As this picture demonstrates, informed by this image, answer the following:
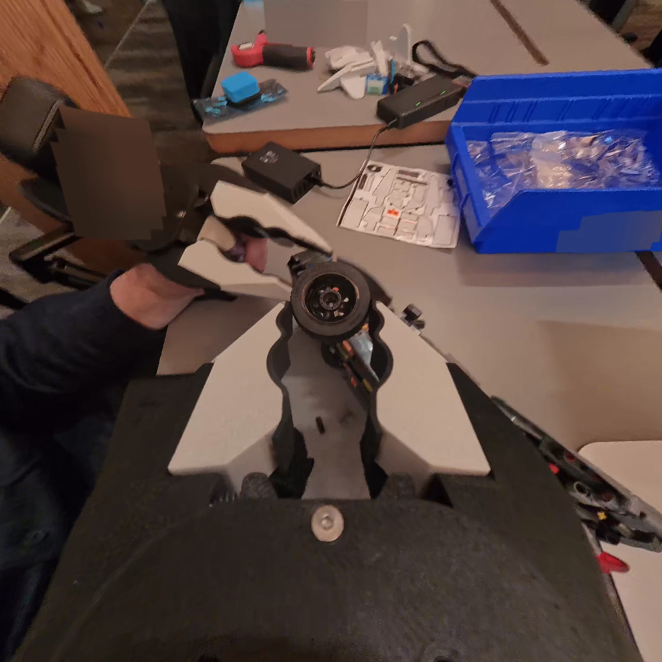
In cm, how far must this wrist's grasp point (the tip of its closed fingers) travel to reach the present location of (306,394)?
16.1

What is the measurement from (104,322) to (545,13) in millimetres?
1001

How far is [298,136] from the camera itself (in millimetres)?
443

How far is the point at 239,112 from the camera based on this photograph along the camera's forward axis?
1.510 feet

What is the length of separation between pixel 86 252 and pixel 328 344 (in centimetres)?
50.7

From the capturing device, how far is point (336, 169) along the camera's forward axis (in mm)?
439

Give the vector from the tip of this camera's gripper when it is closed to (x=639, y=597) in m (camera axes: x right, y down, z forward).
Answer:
(0.232, 0.215, 0.057)

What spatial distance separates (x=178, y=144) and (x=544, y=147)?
201.3 cm

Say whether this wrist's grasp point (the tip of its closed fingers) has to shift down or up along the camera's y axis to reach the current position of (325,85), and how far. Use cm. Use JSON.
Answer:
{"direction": "up", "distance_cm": 40.0}

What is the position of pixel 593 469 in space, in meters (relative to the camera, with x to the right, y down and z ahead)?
(0.144, 0.076, 0.152)

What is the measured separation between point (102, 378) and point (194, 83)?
985 millimetres

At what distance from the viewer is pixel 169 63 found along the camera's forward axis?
217.0cm

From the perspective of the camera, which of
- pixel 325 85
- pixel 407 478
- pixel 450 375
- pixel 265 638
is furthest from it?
pixel 325 85

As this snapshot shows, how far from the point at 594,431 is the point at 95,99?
28.79 inches

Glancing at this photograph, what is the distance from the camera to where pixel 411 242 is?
0.37m

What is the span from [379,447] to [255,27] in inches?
35.94

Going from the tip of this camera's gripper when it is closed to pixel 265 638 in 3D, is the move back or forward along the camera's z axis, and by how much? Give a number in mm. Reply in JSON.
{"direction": "back", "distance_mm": 115}

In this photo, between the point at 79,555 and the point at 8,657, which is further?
the point at 8,657

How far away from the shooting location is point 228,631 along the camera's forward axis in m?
0.04

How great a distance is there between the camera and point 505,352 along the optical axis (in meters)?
0.30

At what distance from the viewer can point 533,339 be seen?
305 mm

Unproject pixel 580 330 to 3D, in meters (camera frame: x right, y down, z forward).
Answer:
(0.276, -0.001, 0.307)

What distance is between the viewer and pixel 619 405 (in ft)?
0.89

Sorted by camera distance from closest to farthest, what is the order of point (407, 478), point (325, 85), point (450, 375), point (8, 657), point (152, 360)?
point (407, 478), point (450, 375), point (8, 657), point (152, 360), point (325, 85)

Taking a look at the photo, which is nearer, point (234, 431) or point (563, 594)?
point (563, 594)

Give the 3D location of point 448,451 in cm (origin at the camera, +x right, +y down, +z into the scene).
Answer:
(2.8, 2.9, 6.6)

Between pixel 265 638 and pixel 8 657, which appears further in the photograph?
pixel 8 657
